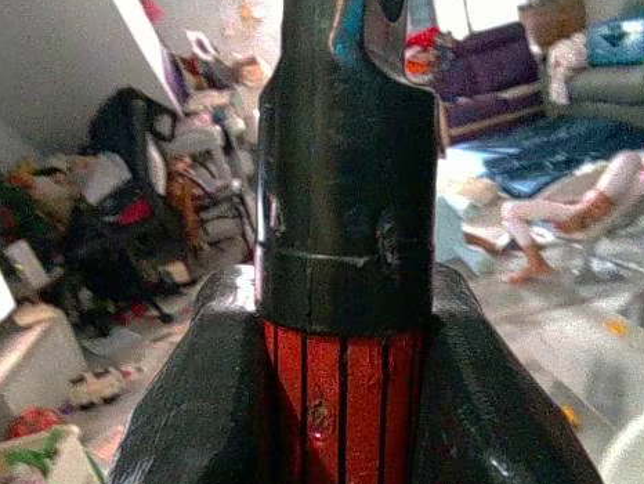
Give the depth of the point at x=413, y=451 relative to the camera. (Unit: centimetres)
7.2

How far off is the point at x=288, y=382 from whoever took this picture, in centimetres?
7.0

I'd like the distance from the camera to the point at x=296, y=58. (Unit: centimetres)
6.8

Camera-to-point at x=318, y=103 range, in centimetres?
6.6

